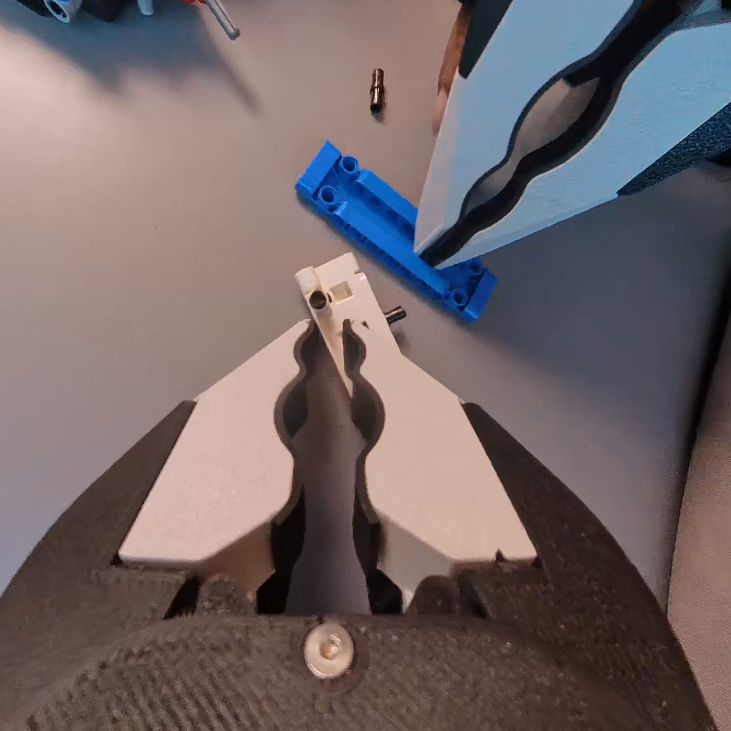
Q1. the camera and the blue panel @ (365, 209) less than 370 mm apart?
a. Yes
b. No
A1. a

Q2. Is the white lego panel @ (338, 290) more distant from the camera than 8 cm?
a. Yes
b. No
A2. a

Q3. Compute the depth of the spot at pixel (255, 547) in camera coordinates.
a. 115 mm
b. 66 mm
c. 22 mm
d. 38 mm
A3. b

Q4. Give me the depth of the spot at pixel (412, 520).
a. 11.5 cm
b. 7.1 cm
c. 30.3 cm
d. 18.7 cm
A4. b

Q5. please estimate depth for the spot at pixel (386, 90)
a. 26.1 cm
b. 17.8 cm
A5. b

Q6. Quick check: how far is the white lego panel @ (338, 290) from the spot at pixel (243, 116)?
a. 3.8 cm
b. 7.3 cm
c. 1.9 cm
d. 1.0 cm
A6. b

